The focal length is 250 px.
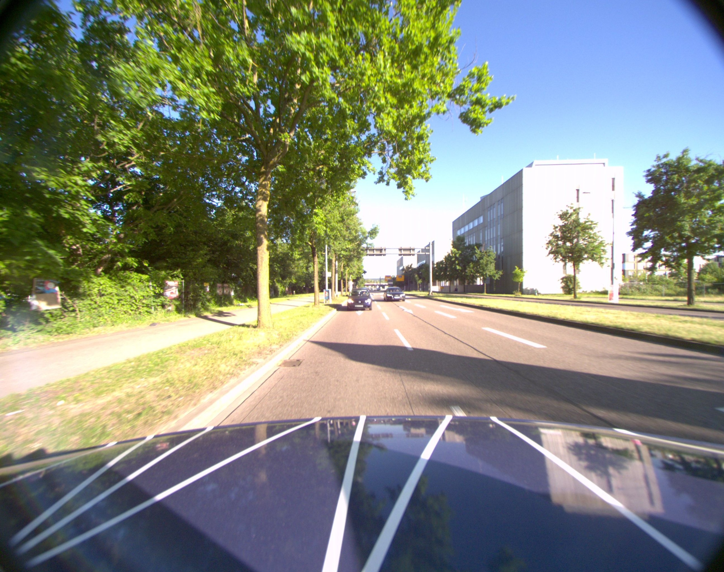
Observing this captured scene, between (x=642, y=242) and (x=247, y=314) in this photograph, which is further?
(x=642, y=242)

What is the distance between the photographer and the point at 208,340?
7.66 meters

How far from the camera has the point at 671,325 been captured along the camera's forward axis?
27.1 ft

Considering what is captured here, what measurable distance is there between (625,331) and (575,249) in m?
24.7

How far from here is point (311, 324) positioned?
414 inches

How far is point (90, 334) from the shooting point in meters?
7.68

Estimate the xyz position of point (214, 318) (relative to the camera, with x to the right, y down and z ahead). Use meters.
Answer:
(-7.28, 1.46, 12.42)

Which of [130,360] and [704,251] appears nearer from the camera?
[130,360]

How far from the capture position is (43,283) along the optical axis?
21.6 feet

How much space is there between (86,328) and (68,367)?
3.53m

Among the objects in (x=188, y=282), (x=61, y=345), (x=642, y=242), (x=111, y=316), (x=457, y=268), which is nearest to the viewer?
(x=61, y=345)

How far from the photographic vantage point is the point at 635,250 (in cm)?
2151

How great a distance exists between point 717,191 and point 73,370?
111 feet

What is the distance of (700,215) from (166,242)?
32.0m

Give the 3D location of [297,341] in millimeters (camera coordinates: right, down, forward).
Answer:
(-1974, 1558, 7556)

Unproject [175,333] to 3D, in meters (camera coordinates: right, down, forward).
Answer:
(-6.41, 1.54, 8.68)

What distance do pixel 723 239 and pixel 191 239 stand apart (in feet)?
99.5

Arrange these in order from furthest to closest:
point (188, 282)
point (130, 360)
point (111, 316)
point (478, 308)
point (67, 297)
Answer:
1. point (478, 308)
2. point (188, 282)
3. point (111, 316)
4. point (67, 297)
5. point (130, 360)

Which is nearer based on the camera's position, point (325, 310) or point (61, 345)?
point (61, 345)

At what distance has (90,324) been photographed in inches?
310

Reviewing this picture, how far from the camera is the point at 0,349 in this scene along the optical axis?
5816 mm

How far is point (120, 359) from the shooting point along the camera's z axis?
19.0 ft

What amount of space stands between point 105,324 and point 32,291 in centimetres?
211
